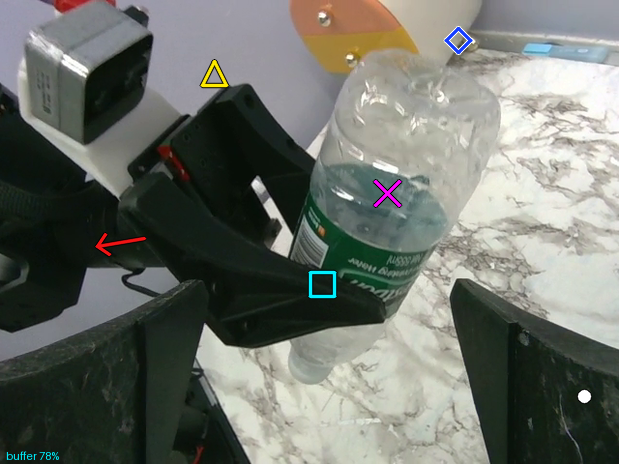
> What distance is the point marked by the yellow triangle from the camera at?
732 millimeters
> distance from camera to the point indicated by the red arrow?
246 millimeters
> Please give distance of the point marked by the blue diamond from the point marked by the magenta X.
588 millimeters
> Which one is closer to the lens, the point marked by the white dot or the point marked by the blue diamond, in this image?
the point marked by the white dot
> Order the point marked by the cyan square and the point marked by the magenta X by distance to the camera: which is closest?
the point marked by the magenta X
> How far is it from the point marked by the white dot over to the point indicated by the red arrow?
245 millimeters
